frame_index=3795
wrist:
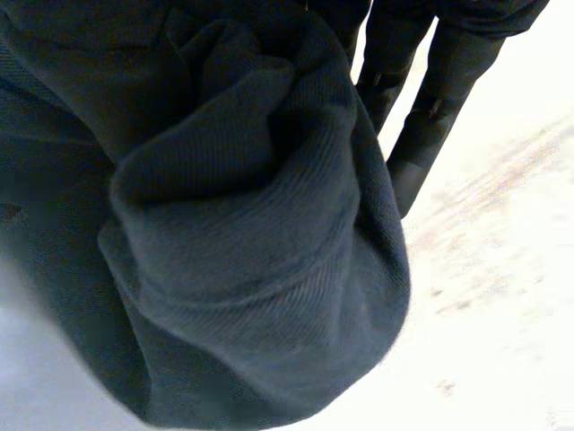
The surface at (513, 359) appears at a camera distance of 48.7 cm.
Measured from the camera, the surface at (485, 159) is 58.4 cm away.
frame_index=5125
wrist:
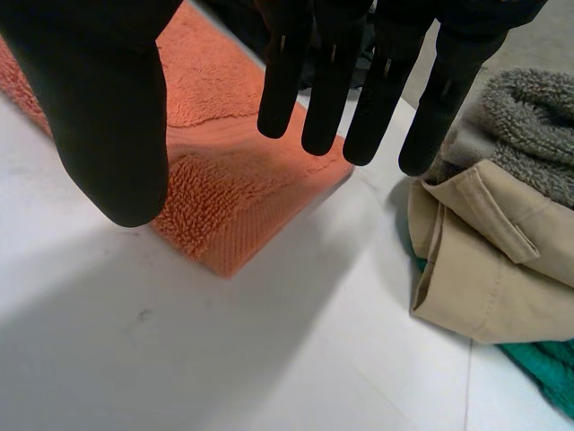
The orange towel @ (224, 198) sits 16.5 cm from the camera.
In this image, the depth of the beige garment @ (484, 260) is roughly 18.5 cm.
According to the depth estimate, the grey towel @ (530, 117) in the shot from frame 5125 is 17.3 cm from the camera.
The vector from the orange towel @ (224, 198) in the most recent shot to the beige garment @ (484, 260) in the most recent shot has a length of 13.8 cm.
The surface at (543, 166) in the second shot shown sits 17.3 cm from the camera.
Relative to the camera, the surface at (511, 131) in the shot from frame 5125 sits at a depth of 17.6 cm.
